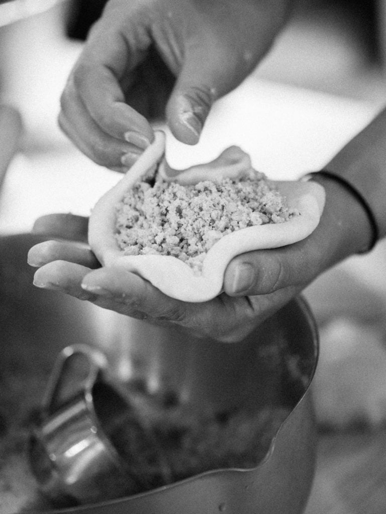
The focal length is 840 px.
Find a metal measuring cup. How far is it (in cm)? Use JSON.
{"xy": [87, 435], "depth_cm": 41.8}
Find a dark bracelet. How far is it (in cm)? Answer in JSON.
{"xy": [359, 199], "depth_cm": 44.1}
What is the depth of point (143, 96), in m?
0.505
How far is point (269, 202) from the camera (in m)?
0.373
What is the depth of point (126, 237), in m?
0.382
